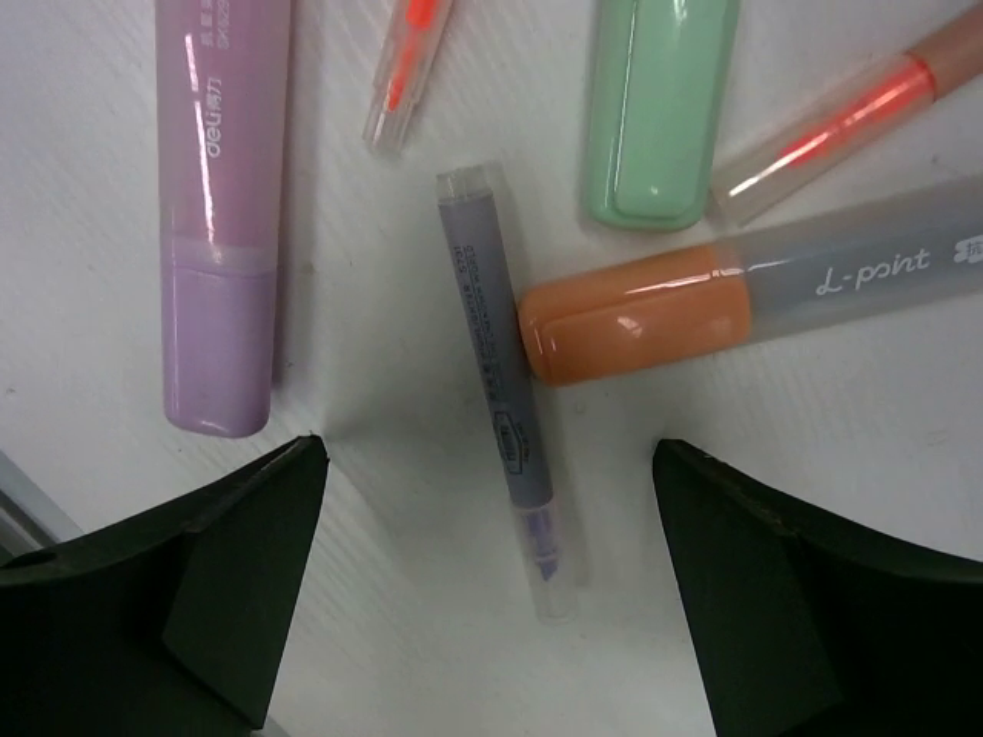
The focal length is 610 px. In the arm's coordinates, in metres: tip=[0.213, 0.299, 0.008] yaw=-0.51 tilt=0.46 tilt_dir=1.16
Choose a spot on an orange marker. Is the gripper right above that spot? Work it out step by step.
Orange marker: at (647, 317)
Where the gripper would land: (487, 445)
Gap right in the image ≈ 0.033 m
Gap up in the image ≈ 0.039 m
Image right, in the arm's axes = (cos(yaw), sin(yaw)) = (cos(-0.51), sin(-0.51)) = (0.873, -0.488)
Image up, in the arm's axes = (-sin(yaw), cos(yaw)) = (0.488, 0.873)
Move = gap right × image right + gap up × image up = 0.033 × (0.873, -0.488) + 0.039 × (0.488, 0.873) = (0.048, 0.018) m
Goal = tip + move = (0.213, 0.299) + (0.048, 0.018) = (0.261, 0.317) m
Length of the move = √(0.048² + 0.018²) = 0.051 m
Lined up (within 0.02 m)? 0.051 ≥ 0.02, so no
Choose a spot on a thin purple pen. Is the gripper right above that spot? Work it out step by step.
Thin purple pen: at (503, 390)
Where the gripper would land: (487, 445)
Gap right in the image ≈ 0.004 m
Gap up in the image ≈ 0.019 m
Image right, in the arm's axes = (cos(yaw), sin(yaw)) = (cos(-0.51), sin(-0.51)) = (0.873, -0.488)
Image up, in the arm's axes = (-sin(yaw), cos(yaw)) = (0.488, 0.873)
Move = gap right × image right + gap up × image up = 0.004 × (0.873, -0.488) + 0.019 × (0.488, 0.873) = (0.013, 0.015) m
Goal = tip + move = (0.213, 0.299) + (0.013, 0.015) = (0.226, 0.314) m
Length of the move = √(0.013² + 0.015²) = 0.01985 m
Lined up (within 0.02 m)? 0.01985 < 0.02, so yes
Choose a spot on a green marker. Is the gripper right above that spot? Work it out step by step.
Green marker: at (659, 100)
Where the gripper would land: (487, 445)
Gap right in the image ≈ 0.032 m
Gap up in the image ≈ 0.078 m
Image right, in the arm's axes = (cos(yaw), sin(yaw)) = (cos(-0.51), sin(-0.51)) = (0.873, -0.488)
Image up, in the arm's axes = (-sin(yaw), cos(yaw)) = (0.488, 0.873)
Move = gap right × image right + gap up × image up = 0.032 × (0.873, -0.488) + 0.078 × (0.488, 0.873) = (0.066, 0.052) m
Goal = tip + move = (0.213, 0.299) + (0.066, 0.052) = (0.279, 0.351) m
Length of the move = √(0.066² + 0.052²) = 0.084 m
Lined up (within 0.02 m)? 0.084 ≥ 0.02, so no
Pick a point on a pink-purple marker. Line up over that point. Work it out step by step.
Pink-purple marker: at (225, 217)
Where the gripper would land: (487, 445)
Gap right in the image ≈ -0.050 m
Gap up in the image ≈ 0.059 m
Image right, in the arm's axes = (cos(yaw), sin(yaw)) = (cos(-0.51), sin(-0.51)) = (0.873, -0.488)
Image up, in the arm's axes = (-sin(yaw), cos(yaw)) = (0.488, 0.873)
Move = gap right × image right + gap up × image up = -0.050 × (0.873, -0.488) + 0.059 × (0.488, 0.873) = (-0.015, 0.076) m
Goal = tip + move = (0.213, 0.299) + (-0.015, 0.076) = (0.198, 0.375) m
Length of the move = √((-0.015)² + 0.076²) = 0.077 m
Lined up before moving (within 0.02 m)? 0.077 ≥ 0.02, so no
